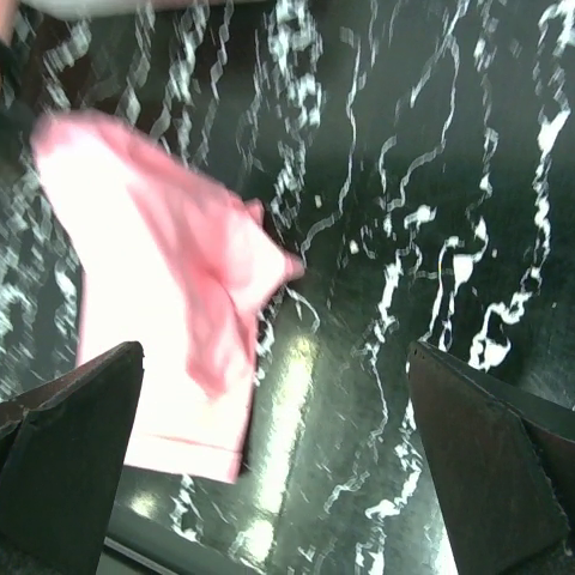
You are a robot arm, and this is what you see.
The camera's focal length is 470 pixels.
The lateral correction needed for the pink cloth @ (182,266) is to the left.
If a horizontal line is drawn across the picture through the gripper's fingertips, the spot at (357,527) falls below it.
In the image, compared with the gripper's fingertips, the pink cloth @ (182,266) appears higher.
